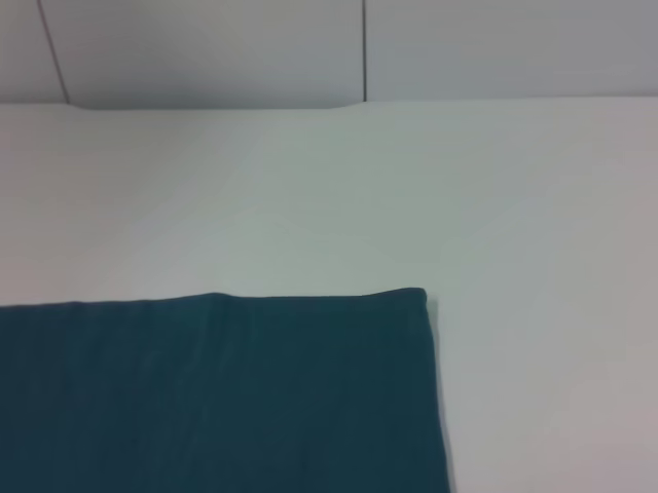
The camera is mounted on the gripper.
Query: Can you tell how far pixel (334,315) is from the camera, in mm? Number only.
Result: 455
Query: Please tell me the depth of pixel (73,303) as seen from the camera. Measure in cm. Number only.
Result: 48.1
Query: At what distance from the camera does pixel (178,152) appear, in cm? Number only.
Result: 70.6
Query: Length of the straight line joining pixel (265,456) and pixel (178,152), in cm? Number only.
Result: 44.0
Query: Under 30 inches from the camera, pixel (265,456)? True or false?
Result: True.
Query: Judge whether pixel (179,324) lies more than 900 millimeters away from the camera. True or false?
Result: False.
